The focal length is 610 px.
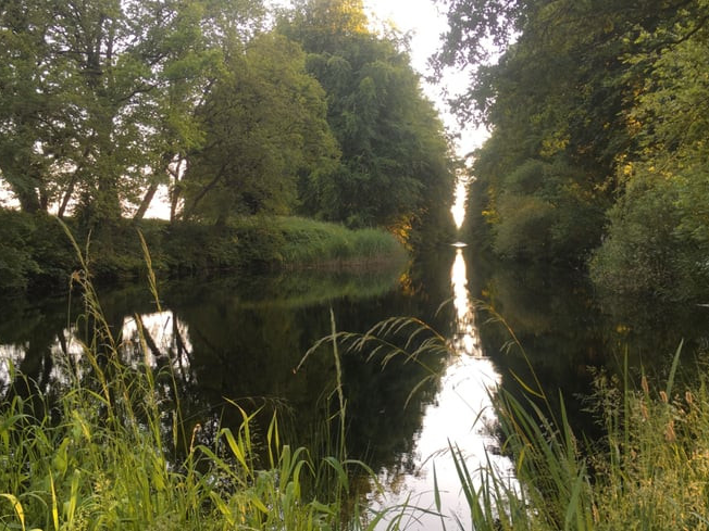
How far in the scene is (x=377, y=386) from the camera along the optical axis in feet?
22.7

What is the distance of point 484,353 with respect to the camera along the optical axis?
8429 mm

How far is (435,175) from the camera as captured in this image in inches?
1487

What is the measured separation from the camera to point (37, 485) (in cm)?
272

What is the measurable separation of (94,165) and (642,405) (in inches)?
717

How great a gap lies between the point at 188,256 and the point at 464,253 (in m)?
37.6

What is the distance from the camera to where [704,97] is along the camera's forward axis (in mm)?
7116

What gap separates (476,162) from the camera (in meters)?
38.4

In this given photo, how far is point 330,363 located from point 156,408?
562 cm

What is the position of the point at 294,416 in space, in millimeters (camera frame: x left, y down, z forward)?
(533, 1337, 5376)

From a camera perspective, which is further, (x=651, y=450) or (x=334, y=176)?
(x=334, y=176)

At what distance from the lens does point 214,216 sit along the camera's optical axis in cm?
2613

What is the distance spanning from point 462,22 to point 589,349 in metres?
7.59

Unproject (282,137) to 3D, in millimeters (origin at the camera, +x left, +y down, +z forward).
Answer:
(2966, -5273, 24983)

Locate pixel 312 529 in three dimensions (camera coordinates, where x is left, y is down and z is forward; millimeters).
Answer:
(173, 1095, 2516)

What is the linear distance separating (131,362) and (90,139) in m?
12.7

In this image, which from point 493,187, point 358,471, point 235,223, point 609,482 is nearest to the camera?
point 609,482

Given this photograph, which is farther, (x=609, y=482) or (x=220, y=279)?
(x=220, y=279)

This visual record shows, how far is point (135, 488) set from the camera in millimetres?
2568

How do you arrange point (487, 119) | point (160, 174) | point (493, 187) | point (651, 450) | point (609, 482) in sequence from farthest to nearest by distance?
1. point (493, 187)
2. point (160, 174)
3. point (487, 119)
4. point (609, 482)
5. point (651, 450)

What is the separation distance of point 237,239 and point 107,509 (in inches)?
992

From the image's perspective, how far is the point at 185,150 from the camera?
22.9 m

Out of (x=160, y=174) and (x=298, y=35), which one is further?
(x=298, y=35)
